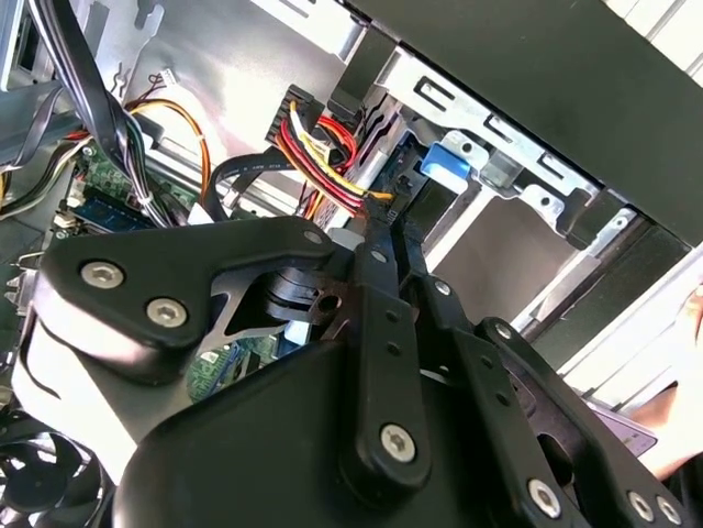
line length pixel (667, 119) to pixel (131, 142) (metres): 0.227
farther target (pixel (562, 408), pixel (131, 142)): pixel (131, 142)
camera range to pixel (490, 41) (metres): 0.117
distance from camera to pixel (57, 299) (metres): 0.066
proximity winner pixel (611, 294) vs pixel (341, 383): pixel (341, 383)
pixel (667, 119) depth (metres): 0.127
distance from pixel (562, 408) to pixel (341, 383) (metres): 0.054
